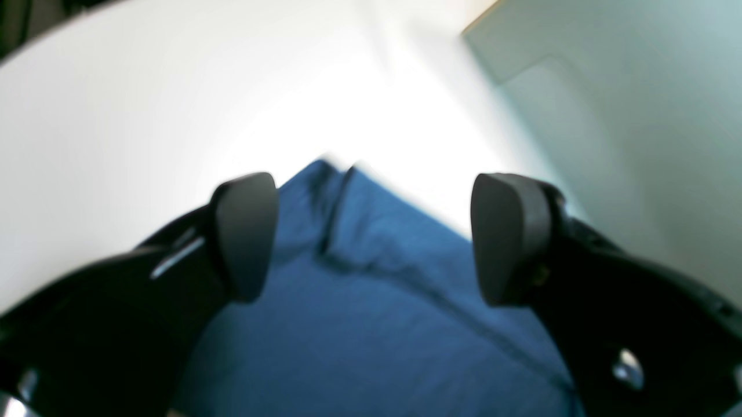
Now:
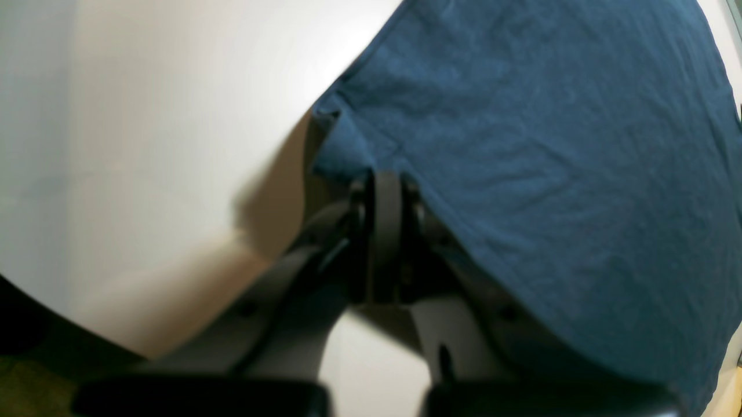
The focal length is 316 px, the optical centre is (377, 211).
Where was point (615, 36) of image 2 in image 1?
[398, 302]
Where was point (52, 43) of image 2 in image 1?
out of view
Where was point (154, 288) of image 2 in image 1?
out of view
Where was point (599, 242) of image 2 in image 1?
out of view
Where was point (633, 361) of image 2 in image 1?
out of view
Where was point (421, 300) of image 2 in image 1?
on the gripper
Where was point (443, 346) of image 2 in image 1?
on the gripper
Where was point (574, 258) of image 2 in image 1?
out of view
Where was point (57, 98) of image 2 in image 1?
out of view
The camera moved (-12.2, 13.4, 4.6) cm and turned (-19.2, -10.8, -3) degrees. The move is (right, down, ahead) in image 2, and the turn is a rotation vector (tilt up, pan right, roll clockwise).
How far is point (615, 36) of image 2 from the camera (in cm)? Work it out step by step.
Same point in image 1: (398, 302)
Lens distortion: small
Corrected for the turn = (398, 302) rotated by (19.2, 10.8, 3) degrees = (456, 197)
Parallax in y = 197 - 36 = 161 px
Pixels from centre = 197 - 211 = -14 px
Depth = (focal length × move down - pixels from centre × move ahead) / parallax = (316 × 13.4 - (-14) × 4.6) / 161 = (4234.4 - (-64.4)) / 161 = 4298.8 / 161 = 26.7 cm
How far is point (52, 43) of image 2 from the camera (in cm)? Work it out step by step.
Same point in image 1: out of view, so can't triangulate
Estimated depth ≈ 12.1 cm
